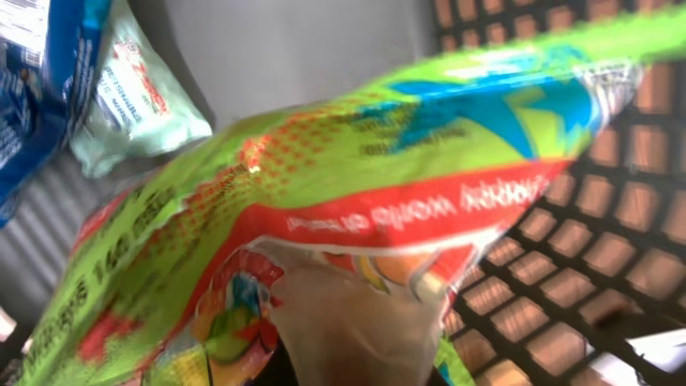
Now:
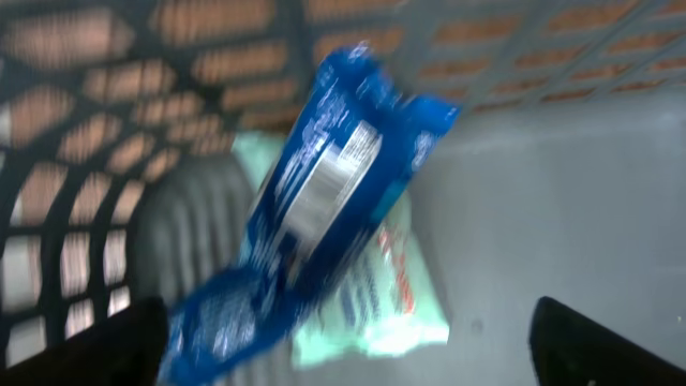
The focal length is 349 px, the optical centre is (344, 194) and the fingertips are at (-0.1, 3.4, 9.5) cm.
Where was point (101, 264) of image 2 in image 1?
out of view
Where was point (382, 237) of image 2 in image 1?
[117, 51]
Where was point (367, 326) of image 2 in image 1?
[133, 130]
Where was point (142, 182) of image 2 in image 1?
out of view
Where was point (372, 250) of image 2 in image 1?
[113, 65]
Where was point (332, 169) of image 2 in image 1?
out of view
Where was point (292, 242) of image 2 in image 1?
[17, 57]
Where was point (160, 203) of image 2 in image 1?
out of view
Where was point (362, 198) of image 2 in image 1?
[65, 3]
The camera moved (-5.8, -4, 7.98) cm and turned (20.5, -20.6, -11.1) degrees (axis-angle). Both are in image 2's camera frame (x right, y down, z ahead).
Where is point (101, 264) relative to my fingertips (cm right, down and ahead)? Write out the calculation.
Same point in image 1: out of view, so can't triangulate
Estimated depth ≈ 16.7 cm
Right of the camera ≈ -11.8 cm
Down from the camera ≈ 3.4 cm
Offset = (right, down, depth) - fingertips = (-11.8, 3.4, 16.7) - (-0.1, 3.4, 9.5) = (-11.7, 0.0, 7.2) cm
Between the fingers? no
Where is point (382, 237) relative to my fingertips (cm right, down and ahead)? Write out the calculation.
Same point in image 1: (117, 51)
Lens distortion: small
Corrected for the turn = (117, 51) rotated by (-20.5, 20.6, 11.1) degrees = (291, 171)
Shift in x = 291 - 382 = -91 px
Pixels from centre = 291 - 344 = -53 px
Depth = (focal length * move right - pixels from centre * move ahead) / shift = (349 * (-5.8) - (-53) * 7.98) / (-91) = (-2024.2 - (-422.94)) / (-91) = -1601.26 / (-91) = 17.6 cm
Right of the camera = (x - centre x) * depth / focal length = (382 - 344) * 17.6 / 349 = 1.9 cm
Down from the camera = (y - centre y) * depth / focal length = (237 - 194) * 17.6 / 349 = 2.2 cm
Offset = (right, down, depth) - fingertips = (1.9, 2.2, 17.6) - (-0.1, 3.4, 9.5) = (2.0, -1.2, 8.1) cm
Between the fingers? no
